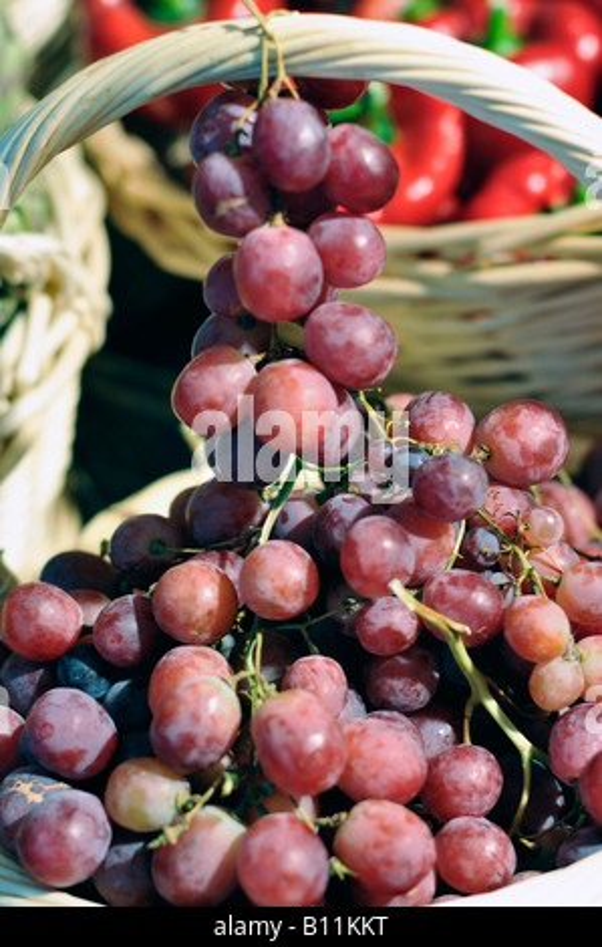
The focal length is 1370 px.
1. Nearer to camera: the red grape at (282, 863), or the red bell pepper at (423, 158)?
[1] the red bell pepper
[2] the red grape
2
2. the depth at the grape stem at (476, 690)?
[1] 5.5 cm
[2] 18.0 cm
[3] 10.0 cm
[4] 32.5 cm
4
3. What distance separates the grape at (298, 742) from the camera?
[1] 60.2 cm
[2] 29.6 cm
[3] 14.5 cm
2
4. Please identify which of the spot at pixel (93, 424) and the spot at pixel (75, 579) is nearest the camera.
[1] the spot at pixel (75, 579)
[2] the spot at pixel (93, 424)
1
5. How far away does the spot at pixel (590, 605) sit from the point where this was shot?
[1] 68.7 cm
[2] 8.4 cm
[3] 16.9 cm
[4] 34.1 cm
4
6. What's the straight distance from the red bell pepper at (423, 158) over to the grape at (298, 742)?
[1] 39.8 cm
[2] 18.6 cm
1
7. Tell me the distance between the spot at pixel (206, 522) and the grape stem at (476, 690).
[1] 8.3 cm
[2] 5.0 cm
1
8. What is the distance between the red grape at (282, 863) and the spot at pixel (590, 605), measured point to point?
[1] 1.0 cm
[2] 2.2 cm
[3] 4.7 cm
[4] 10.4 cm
4
